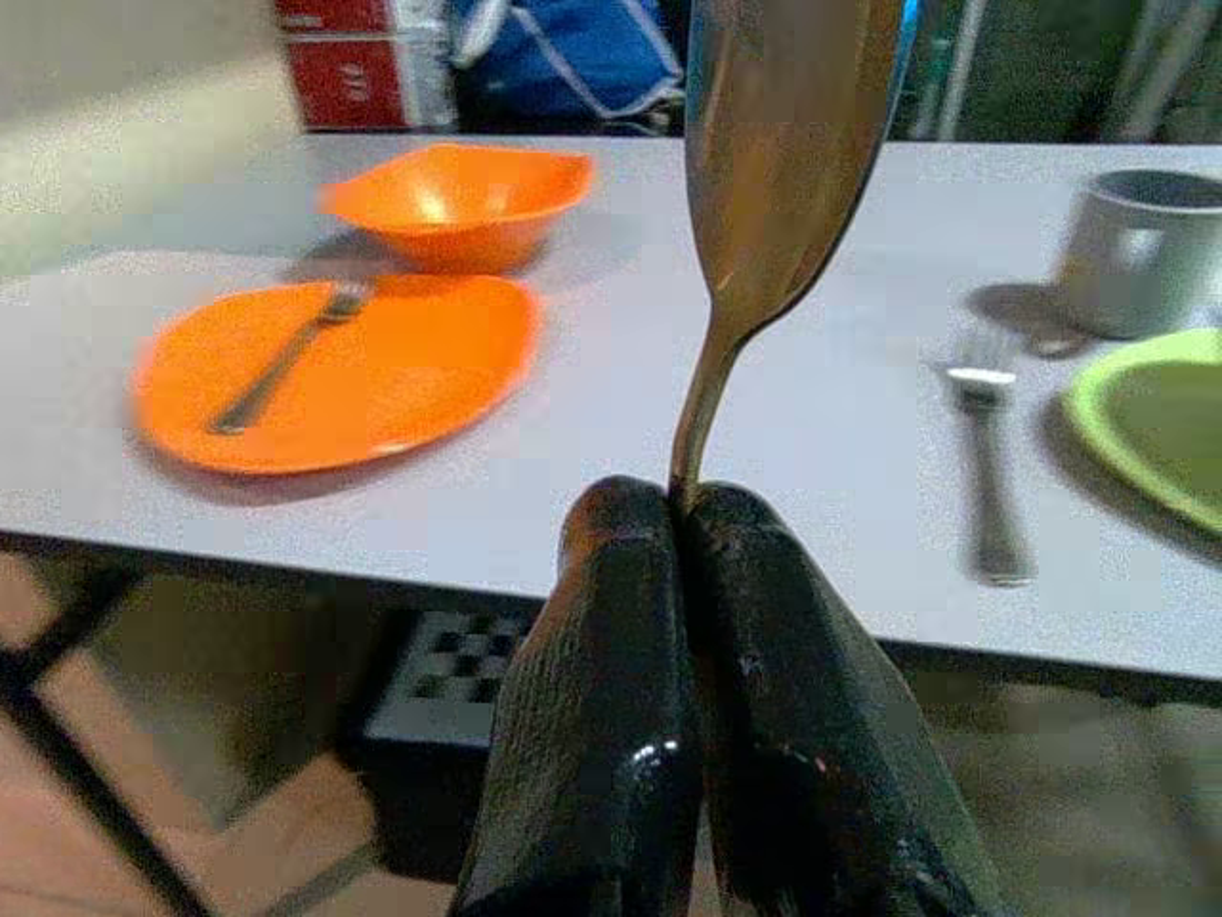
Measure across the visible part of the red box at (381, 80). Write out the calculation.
Physical size ~ 19.0 cm
Opposite edges: (296, 85), (448, 77)
Size in the image = sqrt((448 - 296)**2 + (85 - 77)**2) = 152 px
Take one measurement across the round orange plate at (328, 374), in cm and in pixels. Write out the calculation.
Physical size ~ 21.4 cm
Opposite edges: (134, 393), (531, 356)
Size in the image = sqrt((531 - 134)**2 + (393 - 356)**2) = 399 px
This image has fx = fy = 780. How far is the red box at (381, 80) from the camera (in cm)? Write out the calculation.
Depth = focal length * physical size / size in the image = 780 * 19.0 / 152 = 97.5 cm
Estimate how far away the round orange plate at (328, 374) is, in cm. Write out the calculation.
Depth = focal length * physical size / size in the image = 780 * 21.4 / 399 = 41.8 cm
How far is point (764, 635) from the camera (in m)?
0.065
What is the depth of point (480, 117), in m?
0.980
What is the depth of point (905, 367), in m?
0.414
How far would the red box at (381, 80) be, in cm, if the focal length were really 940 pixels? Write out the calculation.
Depth = focal length * physical size / size in the image = 940 * 19.0 / 152 = 117.5 cm
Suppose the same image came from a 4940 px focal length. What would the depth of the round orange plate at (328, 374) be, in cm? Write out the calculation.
Depth = focal length * physical size / size in the image = 4940 * 21.4 / 399 = 265.0 cm
